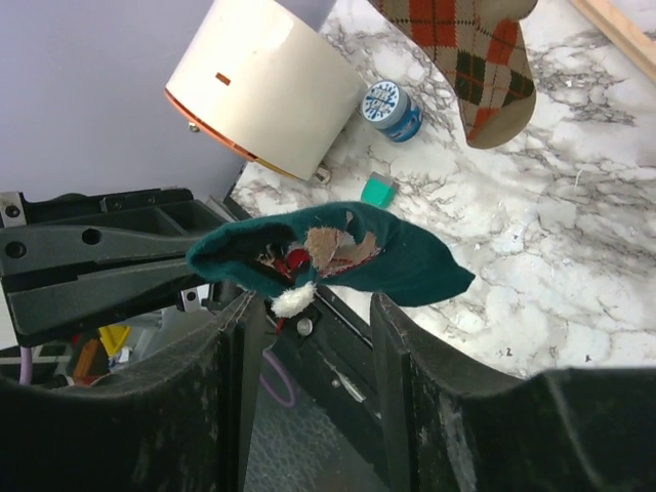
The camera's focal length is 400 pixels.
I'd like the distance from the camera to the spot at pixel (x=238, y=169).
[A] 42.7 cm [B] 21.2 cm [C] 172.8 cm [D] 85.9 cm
D
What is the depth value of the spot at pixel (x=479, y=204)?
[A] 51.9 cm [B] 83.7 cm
A
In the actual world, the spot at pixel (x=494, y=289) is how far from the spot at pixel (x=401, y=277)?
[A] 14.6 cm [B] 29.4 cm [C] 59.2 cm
B
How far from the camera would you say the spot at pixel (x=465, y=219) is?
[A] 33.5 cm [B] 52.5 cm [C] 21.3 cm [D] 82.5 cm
B
